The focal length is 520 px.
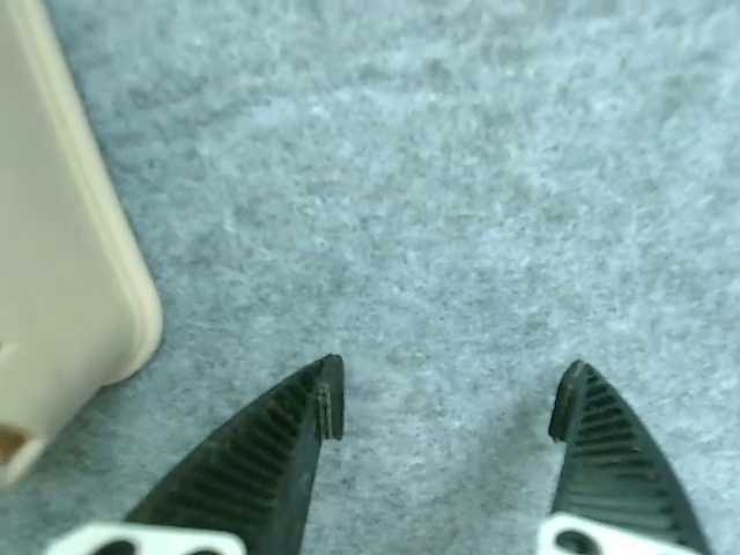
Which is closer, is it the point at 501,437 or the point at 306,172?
the point at 306,172

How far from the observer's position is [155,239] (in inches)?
4.51

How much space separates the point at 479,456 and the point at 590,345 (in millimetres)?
40

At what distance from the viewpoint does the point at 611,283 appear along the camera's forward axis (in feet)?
0.399

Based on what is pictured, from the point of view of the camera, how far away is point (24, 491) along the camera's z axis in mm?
134

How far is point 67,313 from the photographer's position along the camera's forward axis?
0.092 metres

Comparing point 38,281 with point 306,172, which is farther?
point 306,172

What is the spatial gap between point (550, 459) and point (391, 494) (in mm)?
42

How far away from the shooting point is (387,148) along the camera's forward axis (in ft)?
0.362

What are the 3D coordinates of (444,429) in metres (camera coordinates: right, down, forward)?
(0.016, 0.038, 0.132)

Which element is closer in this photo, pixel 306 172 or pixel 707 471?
pixel 306 172

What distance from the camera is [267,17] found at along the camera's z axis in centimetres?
10.2

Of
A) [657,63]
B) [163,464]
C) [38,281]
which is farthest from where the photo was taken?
[163,464]

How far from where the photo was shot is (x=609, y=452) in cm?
9.2

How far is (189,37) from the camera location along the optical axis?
10.3 cm

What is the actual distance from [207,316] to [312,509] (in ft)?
0.195

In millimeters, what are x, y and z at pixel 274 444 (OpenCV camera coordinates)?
(-20, 30, 95)

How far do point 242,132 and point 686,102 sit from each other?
0.305 feet

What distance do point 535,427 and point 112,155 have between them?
0.382 ft

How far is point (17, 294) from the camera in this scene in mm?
81

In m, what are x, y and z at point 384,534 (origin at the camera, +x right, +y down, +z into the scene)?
(0.001, 0.069, 0.142)

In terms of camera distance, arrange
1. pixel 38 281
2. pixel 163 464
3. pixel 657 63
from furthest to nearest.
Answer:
1. pixel 163 464
2. pixel 657 63
3. pixel 38 281

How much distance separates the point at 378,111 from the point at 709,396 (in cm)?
10.8
